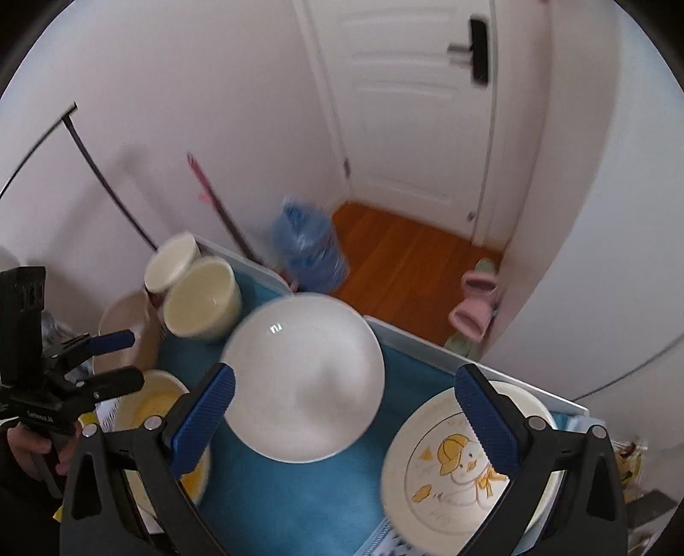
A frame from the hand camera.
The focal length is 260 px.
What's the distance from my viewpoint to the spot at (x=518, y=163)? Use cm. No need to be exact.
About 69 centimetres
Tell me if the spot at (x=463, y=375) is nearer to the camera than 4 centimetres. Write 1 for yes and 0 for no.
0
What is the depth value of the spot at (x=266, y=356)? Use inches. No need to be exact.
About 10 inches
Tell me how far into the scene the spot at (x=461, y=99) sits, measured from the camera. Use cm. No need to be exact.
About 63 centimetres
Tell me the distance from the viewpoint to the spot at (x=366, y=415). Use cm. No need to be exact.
About 20 centimetres
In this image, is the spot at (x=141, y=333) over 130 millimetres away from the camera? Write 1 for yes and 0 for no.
1
